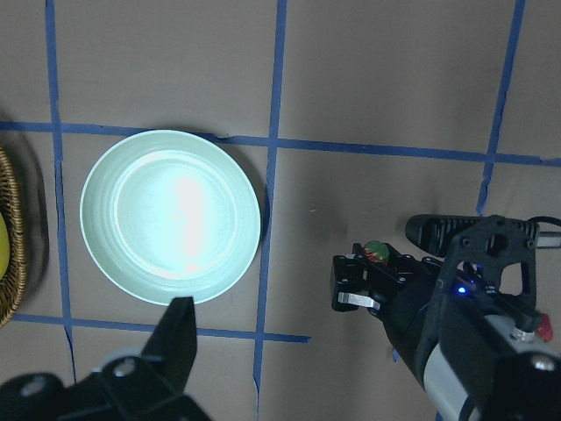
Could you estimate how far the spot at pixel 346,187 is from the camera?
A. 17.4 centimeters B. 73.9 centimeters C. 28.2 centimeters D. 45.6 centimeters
D
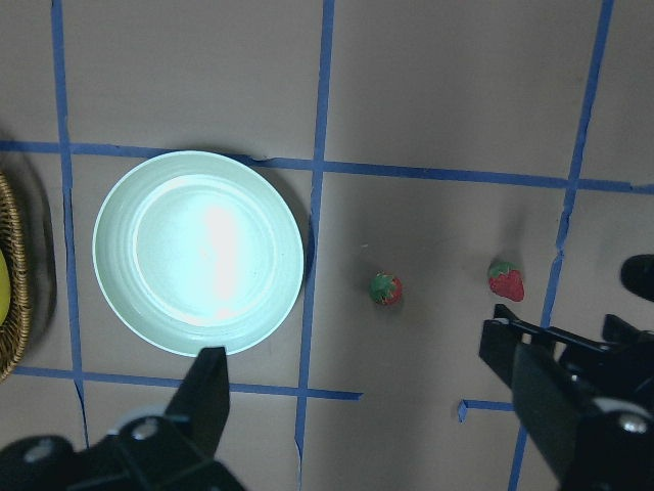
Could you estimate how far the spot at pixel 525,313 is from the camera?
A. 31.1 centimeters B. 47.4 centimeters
B
